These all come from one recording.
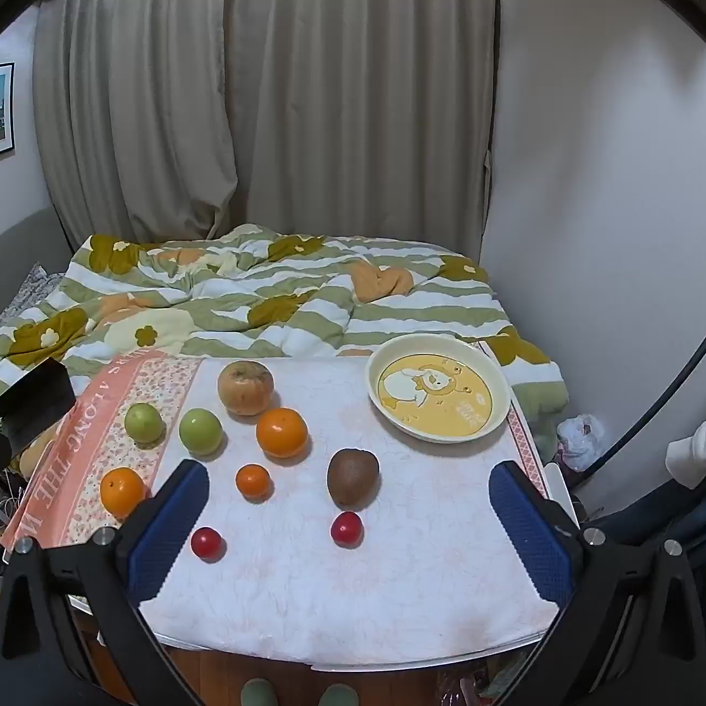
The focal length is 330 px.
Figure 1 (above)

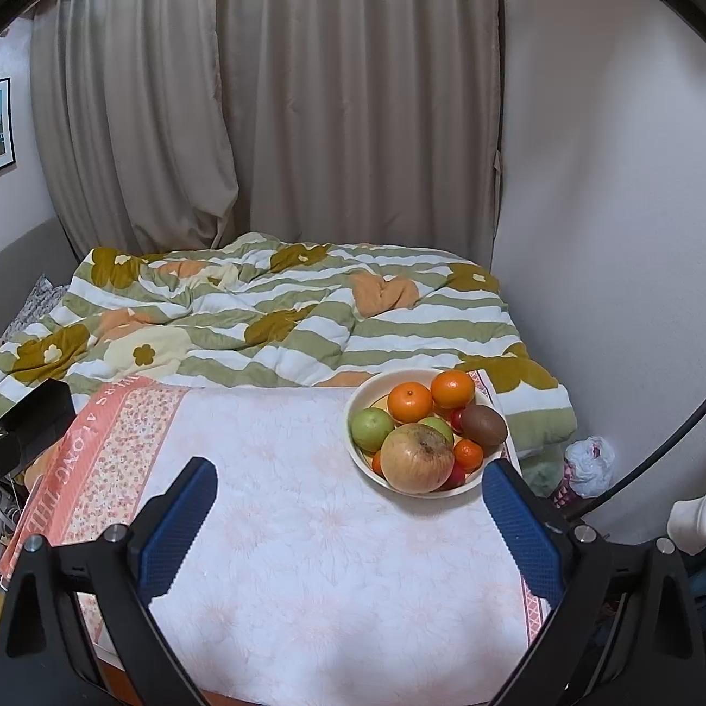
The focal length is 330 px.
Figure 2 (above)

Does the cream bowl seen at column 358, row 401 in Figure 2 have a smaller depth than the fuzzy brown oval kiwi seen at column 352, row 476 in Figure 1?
Nope
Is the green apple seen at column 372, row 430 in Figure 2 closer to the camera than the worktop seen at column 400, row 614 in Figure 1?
Nope
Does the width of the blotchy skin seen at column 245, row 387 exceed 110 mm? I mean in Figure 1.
Nope
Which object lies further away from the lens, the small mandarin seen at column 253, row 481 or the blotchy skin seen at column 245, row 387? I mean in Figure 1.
blotchy skin
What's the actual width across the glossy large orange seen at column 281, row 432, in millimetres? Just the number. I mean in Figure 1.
59
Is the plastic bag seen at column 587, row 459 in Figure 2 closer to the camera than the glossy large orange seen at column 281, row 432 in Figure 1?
Nope
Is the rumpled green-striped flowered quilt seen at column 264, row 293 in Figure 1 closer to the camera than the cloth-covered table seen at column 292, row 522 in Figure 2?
Nope
